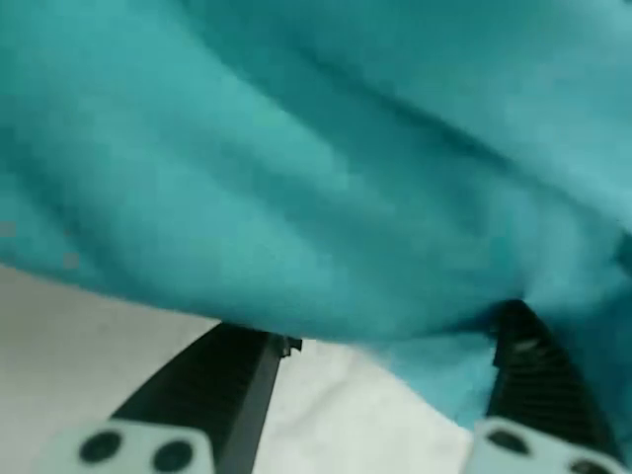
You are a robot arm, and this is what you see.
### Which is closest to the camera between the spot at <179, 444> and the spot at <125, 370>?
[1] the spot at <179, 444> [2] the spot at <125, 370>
1

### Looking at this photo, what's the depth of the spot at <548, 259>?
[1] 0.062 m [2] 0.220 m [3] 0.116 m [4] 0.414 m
3

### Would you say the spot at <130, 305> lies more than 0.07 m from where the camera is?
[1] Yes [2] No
1

